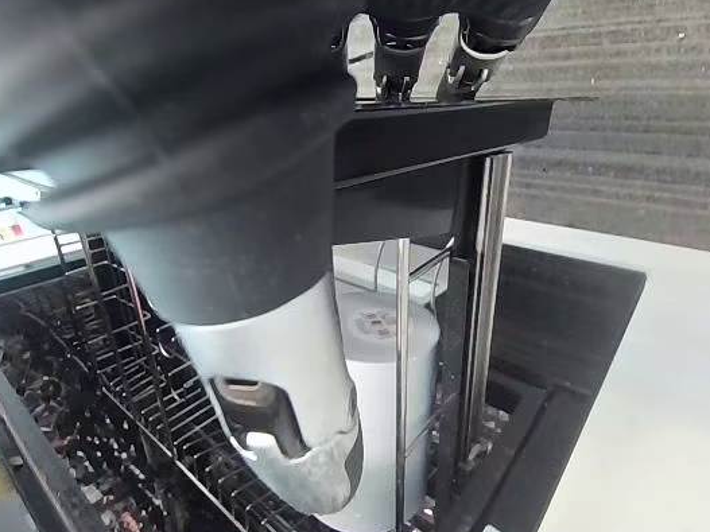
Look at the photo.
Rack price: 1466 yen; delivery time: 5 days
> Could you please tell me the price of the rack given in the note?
1466 yen
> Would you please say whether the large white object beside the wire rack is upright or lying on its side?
The white object is upright.
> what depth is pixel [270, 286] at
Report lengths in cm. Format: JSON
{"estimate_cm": 6.2}
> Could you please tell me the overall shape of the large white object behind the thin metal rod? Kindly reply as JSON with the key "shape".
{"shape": "cylinder"}
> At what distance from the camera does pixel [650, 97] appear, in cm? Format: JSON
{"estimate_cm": 52.5}
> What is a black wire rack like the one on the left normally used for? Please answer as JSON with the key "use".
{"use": "holding or storing items"}
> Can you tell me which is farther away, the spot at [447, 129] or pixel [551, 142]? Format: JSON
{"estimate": "pixel [551, 142]"}
